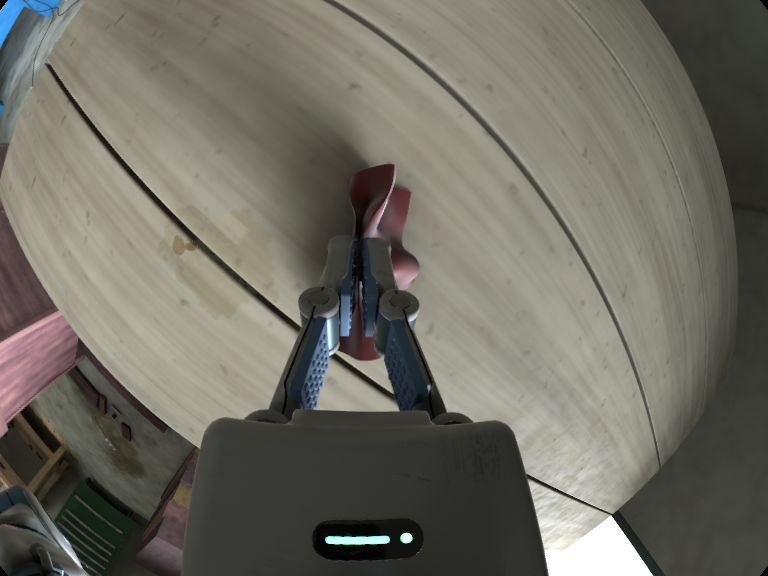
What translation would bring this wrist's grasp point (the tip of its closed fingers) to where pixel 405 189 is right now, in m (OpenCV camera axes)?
(0.026, -0.057, 0.043)

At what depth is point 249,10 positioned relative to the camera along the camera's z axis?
12.5 centimetres

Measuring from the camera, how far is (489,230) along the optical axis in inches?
7.55

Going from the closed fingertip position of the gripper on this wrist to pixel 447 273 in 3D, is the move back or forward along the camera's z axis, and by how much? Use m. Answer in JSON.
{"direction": "forward", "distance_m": 0.062}

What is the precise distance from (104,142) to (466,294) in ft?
1.11

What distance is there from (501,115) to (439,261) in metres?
0.12

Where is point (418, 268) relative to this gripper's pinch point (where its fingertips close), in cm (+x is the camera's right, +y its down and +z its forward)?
(3.4, -0.5, 4.1)

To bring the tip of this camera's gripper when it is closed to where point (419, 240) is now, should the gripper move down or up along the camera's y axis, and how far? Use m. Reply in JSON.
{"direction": "up", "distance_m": 0.025}

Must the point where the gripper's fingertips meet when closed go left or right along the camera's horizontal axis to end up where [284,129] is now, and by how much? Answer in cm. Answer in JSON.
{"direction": "left", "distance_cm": 5.3}

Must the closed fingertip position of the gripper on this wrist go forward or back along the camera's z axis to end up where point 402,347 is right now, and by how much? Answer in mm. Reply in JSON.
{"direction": "back", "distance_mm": 47}

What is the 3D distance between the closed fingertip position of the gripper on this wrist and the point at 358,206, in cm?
4.0

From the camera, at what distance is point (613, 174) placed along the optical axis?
18.7 centimetres

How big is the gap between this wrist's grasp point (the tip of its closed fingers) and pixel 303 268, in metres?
0.07

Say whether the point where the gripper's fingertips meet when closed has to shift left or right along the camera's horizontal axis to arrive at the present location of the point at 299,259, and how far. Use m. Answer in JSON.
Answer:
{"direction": "left", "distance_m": 0.044}

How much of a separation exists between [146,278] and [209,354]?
0.08 meters

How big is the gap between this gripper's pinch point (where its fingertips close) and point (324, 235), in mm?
60

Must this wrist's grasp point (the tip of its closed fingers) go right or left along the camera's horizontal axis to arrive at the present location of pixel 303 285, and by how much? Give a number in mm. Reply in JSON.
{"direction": "left", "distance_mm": 43}

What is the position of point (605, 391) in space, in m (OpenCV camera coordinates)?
(0.270, 0.126, 0.259)

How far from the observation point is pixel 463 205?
185 millimetres

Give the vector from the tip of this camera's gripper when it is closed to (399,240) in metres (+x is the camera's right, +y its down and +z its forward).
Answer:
(0.022, -0.024, 0.047)
